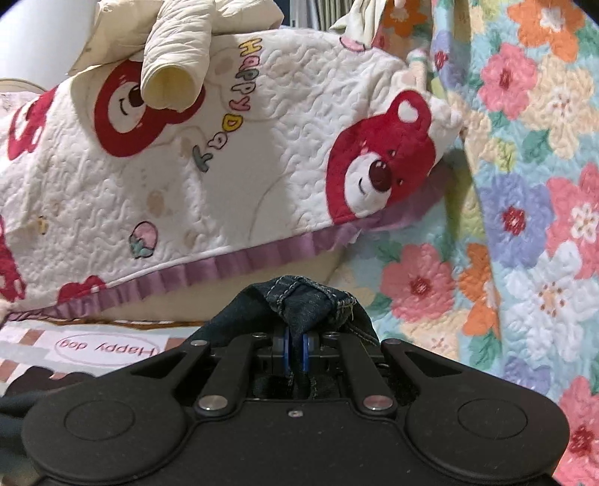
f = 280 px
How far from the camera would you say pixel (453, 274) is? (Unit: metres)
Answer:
approximately 0.48 m
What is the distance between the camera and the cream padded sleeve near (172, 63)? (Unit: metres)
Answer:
approximately 0.24 m
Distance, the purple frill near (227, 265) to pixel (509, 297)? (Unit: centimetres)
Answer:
approximately 47 cm
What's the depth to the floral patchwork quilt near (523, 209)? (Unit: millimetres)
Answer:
approximately 325 mm
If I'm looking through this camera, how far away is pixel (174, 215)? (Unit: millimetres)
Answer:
approximately 450 mm
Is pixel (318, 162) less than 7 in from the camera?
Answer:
no
